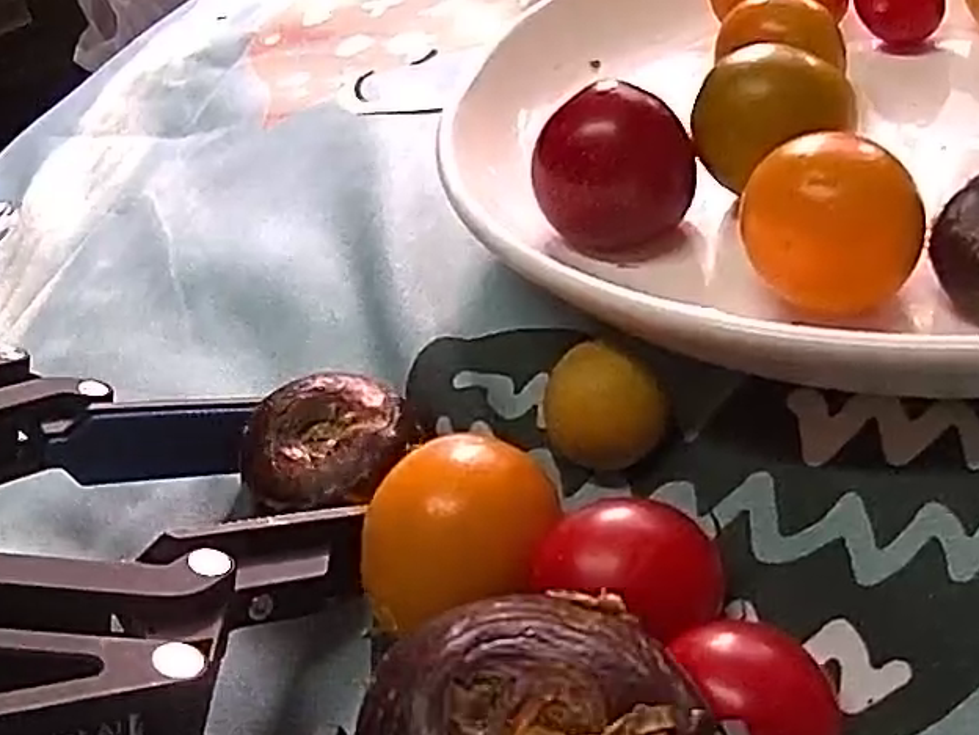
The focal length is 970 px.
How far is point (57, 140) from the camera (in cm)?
42.0
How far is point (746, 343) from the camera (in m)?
0.159
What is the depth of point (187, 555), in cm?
15.7
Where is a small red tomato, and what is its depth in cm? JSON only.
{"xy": [755, 676], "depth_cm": 13.3}
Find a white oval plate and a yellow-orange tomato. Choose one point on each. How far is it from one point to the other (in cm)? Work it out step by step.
White oval plate: at (973, 101), depth ≈ 24.3 cm
Yellow-orange tomato: at (458, 520), depth ≈ 16.3 cm
Offset in the image plane ≈ 18.4 cm
Depth offset = 24.3 - 16.3 = 8.0 cm
Straight-line distance = √(offset in the image plane² + depth offset²) = √(18.4² + 8.0²) = 20.1 cm
